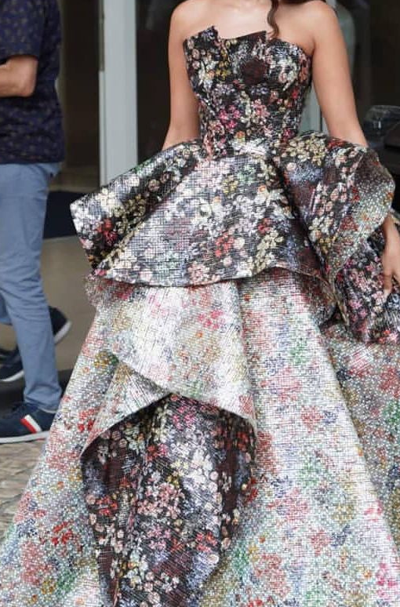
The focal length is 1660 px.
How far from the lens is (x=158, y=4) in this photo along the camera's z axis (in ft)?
28.7

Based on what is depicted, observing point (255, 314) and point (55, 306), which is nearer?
point (255, 314)

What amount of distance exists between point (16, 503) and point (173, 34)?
168 centimetres

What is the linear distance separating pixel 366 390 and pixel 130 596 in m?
0.69

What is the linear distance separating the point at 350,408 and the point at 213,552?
466 mm

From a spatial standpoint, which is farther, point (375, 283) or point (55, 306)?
point (55, 306)

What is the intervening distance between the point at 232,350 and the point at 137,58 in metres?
5.29

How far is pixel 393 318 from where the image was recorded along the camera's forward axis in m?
3.72

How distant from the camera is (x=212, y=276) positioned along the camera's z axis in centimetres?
362

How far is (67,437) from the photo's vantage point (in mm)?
3773

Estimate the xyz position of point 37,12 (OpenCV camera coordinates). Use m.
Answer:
(-0.55, -0.98, 5.55)

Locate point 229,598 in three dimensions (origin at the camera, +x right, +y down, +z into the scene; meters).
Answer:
(0.06, 0.63, 3.57)

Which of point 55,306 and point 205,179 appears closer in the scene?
point 205,179

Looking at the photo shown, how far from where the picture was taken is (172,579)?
3540 millimetres

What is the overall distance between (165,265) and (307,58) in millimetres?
601

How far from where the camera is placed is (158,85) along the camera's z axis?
28.6ft

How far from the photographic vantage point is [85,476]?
371cm

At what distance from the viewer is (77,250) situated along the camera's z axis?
9.01m

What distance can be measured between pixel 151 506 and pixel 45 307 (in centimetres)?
231

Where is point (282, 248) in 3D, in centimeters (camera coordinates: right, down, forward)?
(18, -12, 365)

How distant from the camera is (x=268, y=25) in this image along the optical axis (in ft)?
12.5
